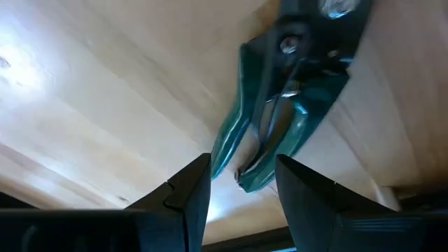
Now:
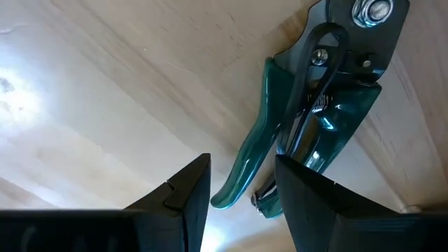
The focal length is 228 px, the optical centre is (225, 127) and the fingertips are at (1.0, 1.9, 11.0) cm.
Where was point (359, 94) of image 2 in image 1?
[328, 81]
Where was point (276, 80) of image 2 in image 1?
[250, 66]
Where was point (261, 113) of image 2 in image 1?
[237, 95]
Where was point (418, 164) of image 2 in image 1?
[389, 147]
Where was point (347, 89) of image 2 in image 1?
[317, 76]
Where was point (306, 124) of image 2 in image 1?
[279, 106]
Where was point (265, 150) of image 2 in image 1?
[241, 129]
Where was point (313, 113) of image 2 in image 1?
[286, 97]
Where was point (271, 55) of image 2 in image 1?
[245, 41]
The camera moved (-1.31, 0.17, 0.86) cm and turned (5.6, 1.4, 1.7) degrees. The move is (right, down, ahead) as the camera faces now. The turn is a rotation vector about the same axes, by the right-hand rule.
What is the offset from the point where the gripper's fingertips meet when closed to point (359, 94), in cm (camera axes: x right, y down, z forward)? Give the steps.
Same point in image 1: (328, 81)
Lens distortion: small
With the camera's turn undone = (328, 81) rotated by (-5.6, -1.4, -1.7) degrees = (319, 101)
Disparity in x = 319 - 359 = -40 px
Pixels from centre = 319 - 225 = 94 px
Depth = (focal length · move right - pixels from centre · move ahead) / disparity = (228 · (-1.31) - 94 · 0.86) / (-40) = (-298.68 - 80.84) / (-40) = -379.52 / (-40) = 9.5 cm
Right of the camera = (x - centre x) · depth / focal length = (359 - 225) · 9.5 / 228 = 5.6 cm
Down from the camera = (y - centre y) · depth / focal length = (94 - 127) · 9.5 / 228 = -1.4 cm
Offset = (right, down, depth) - fingertips = (5.6, -1.4, 9.5) - (1.0, 1.9, 11.0) = (4.6, -3.3, -1.5) cm
Would the fingertips close on that exact spot? no
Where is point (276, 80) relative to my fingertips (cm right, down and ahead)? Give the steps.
Same point in image 1: (250, 66)
Lens distortion: small
With the camera's turn undone = (250, 66) rotated by (-5.6, -1.4, -1.7) degrees = (242, 89)
Disparity in x = 242 - 276 = -34 px
Pixels from centre = 242 - 225 = 17 px
Depth = (focal length · move right - pixels from centre · move ahead) / disparity = (228 · (-1.31) - 17 · 0.86) / (-34) = (-298.68 - 14.62) / (-34) = -313.3 / (-34) = 9.2 cm
Right of the camera = (x - centre x) · depth / focal length = (276 - 225) · 9.2 / 228 = 2.1 cm
Down from the camera = (y - centre y) · depth / focal length = (80 - 127) · 9.2 / 228 = -1.9 cm
Offset = (right, down, depth) - fingertips = (2.1, -1.9, 9.2) - (1.0, 1.9, 11.0) = (1.1, -3.8, -1.8) cm
Would the fingertips close on that exact spot? no
